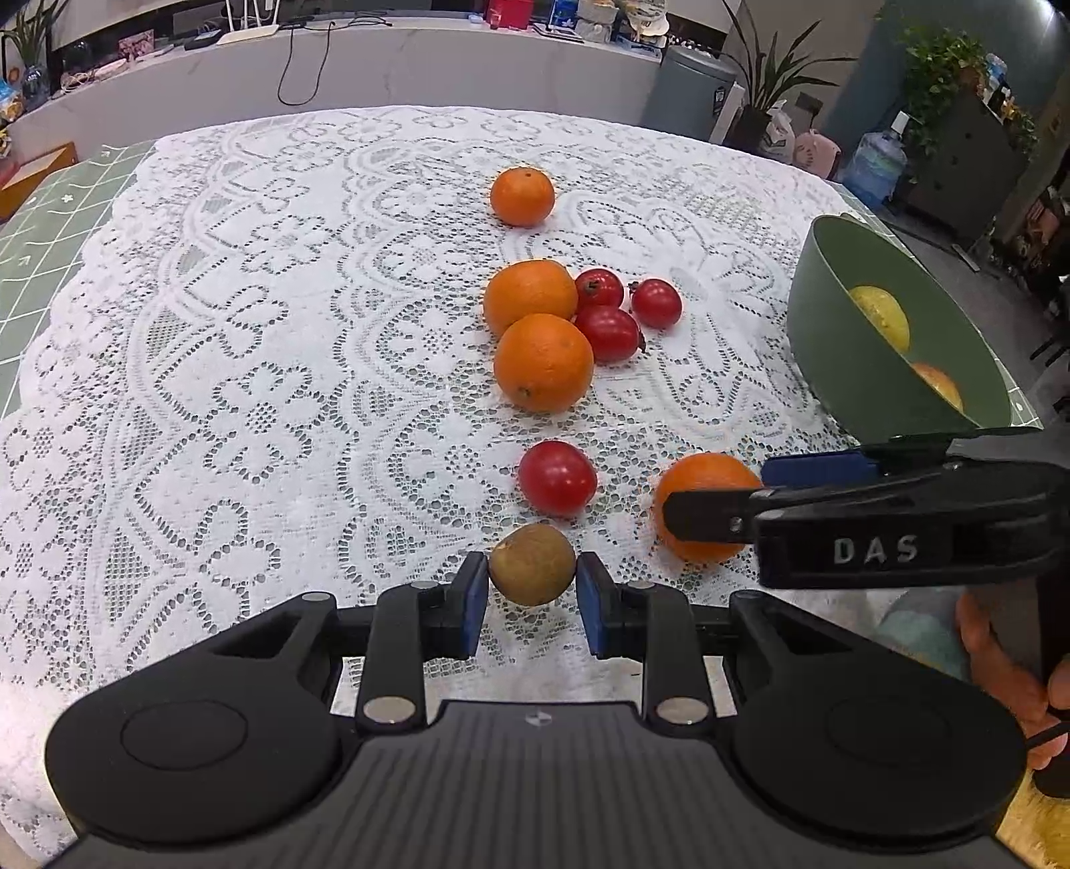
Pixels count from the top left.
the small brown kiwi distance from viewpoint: 0.14 m
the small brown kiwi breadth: 0.03 m
